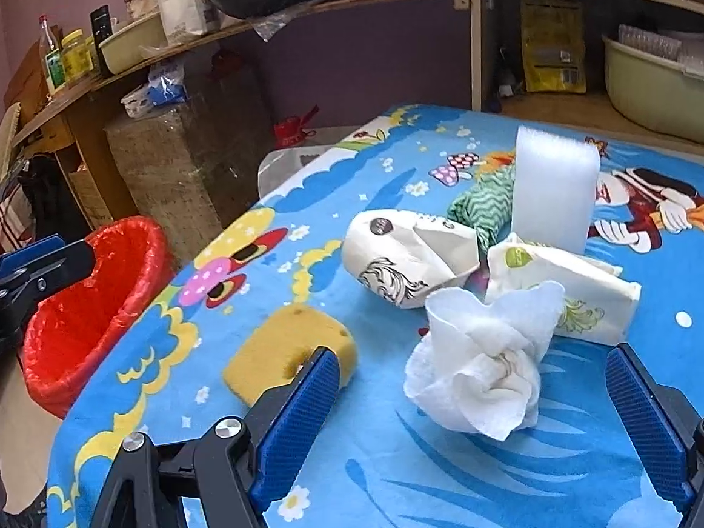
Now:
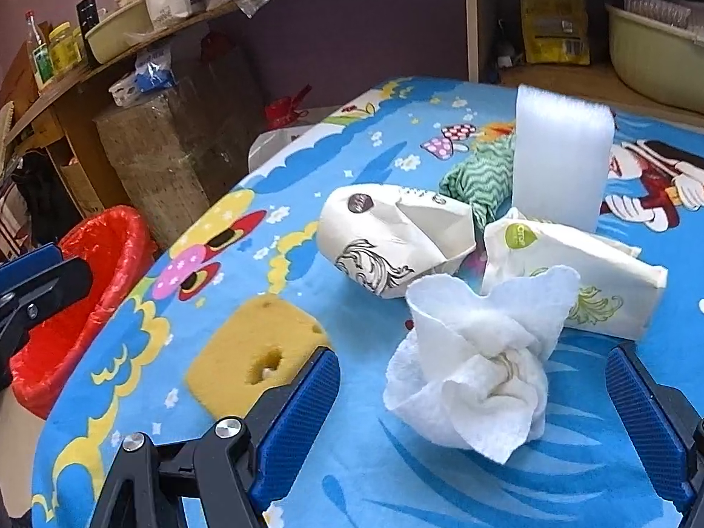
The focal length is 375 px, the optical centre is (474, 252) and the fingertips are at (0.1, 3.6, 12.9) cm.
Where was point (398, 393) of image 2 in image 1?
[415, 385]
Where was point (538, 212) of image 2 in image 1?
[534, 236]
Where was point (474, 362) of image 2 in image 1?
[479, 360]
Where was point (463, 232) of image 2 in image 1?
[469, 253]
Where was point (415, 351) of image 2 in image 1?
[429, 351]
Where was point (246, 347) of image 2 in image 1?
[281, 347]
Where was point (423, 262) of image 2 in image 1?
[436, 278]
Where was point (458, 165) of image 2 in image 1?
[464, 193]
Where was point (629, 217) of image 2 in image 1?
[615, 240]
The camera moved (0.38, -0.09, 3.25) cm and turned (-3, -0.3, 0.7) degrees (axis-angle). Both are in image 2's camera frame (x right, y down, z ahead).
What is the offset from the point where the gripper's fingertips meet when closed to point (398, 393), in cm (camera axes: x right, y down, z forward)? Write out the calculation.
Match in image 1: (415, 385)
Lens distortion: small
Without the rotation = (415, 385) rotated by (3, 0.3, -0.7) degrees = (419, 364)
Parallax in y = 364 - 393 = -29 px
Pixels from centre = 364 - 252 = 112 px
Depth = (focal length * move down - pixels from centre * move ahead) / parallax = (375 * (-0.09) - 112 * 3.25) / (-29) = (-33.75 - 364) / (-29) = -397.75 / (-29) = 13.7 cm
Right of the camera: about -3.0 cm
Down from the camera: about 5.5 cm
From the fingertips = (right, down, depth) - fingertips = (-3.0, 5.5, 13.7) - (0.1, 3.6, 12.9) = (-3.1, 1.9, 0.8) cm
If I closed now, would that point be between the fingertips? no
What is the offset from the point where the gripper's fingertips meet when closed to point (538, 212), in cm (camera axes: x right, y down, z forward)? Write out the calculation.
Match in image 1: (534, 236)
Lens distortion: small
Without the rotation = (534, 236) rotated by (3, 0.3, -0.7) degrees = (536, 215)
Parallax in y = 215 - 212 = 3 px, too small to triangulate
Depth by eye: about 20.6 cm
Right of the camera = (x - centre x) * depth / focal length = (538 - 474) * 20.6 / 375 = 3.5 cm
Down from the camera = (y - centre y) * depth / focal length = (212 - 252) * 20.6 / 375 = -2.2 cm
From the fingertips = (right, down, depth) - fingertips = (3.5, -2.2, 20.6) - (0.1, 3.6, 12.9) = (3.4, -5.8, 7.7) cm
If I closed now, would that point be between the fingertips? no
